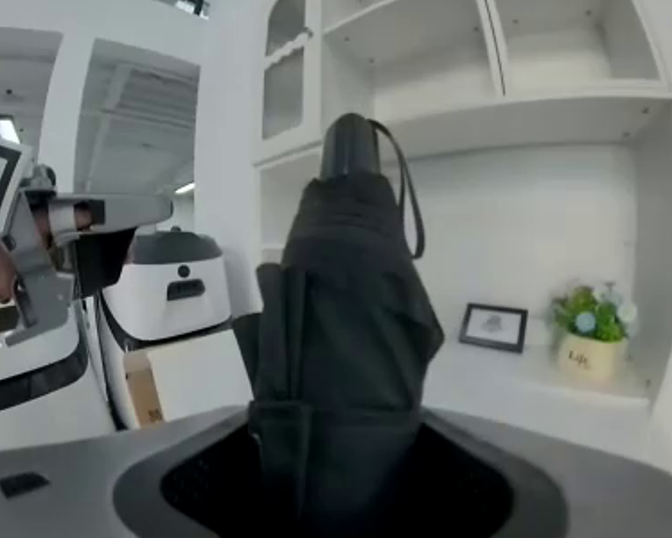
Which one's nearer, point (557, 171) or point (203, 67)?
point (557, 171)
What's the depth to point (464, 306)?
27.0 inches
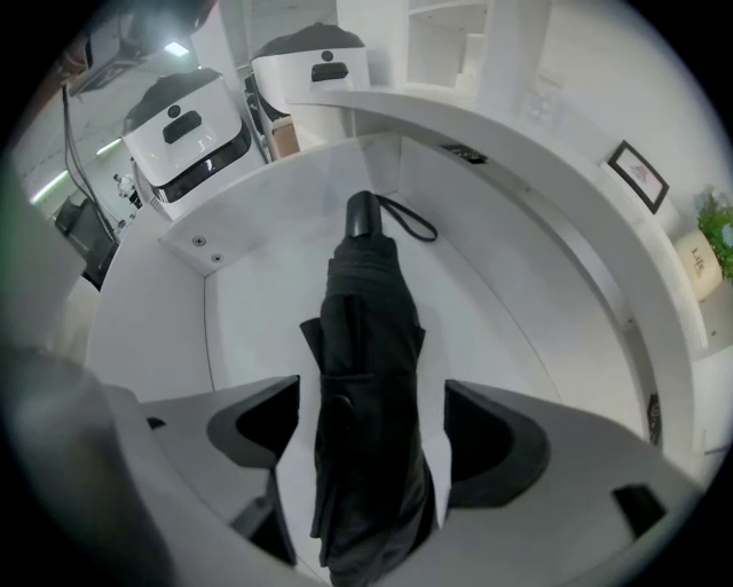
Which one's nearer, the open drawer at pixel (258, 269) or point (474, 170)?
point (474, 170)
What's the depth to point (393, 181)?
7.6 inches
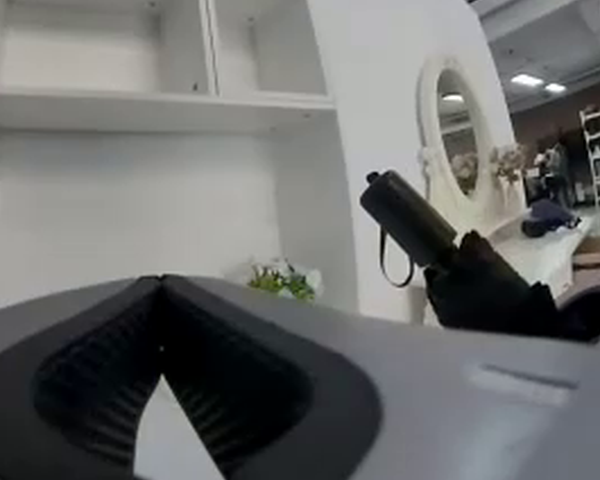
Which one's nearer, point (3, 50) or point (433, 173)?
point (3, 50)
What's the depth to point (236, 93)?
22.5 inches
